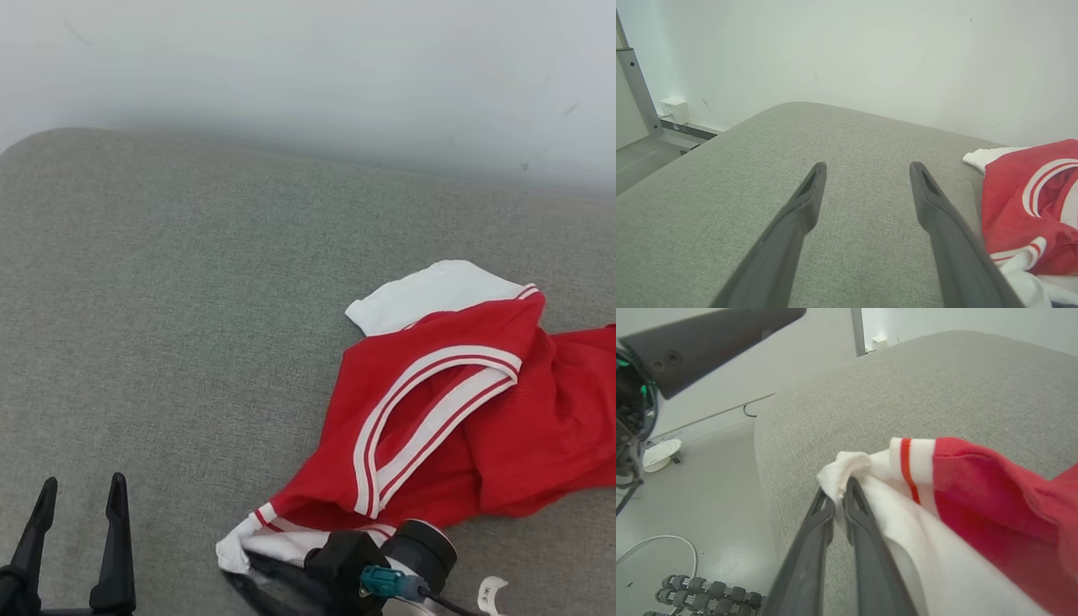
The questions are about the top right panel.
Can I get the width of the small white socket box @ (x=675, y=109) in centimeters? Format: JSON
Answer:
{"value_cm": 9.7}
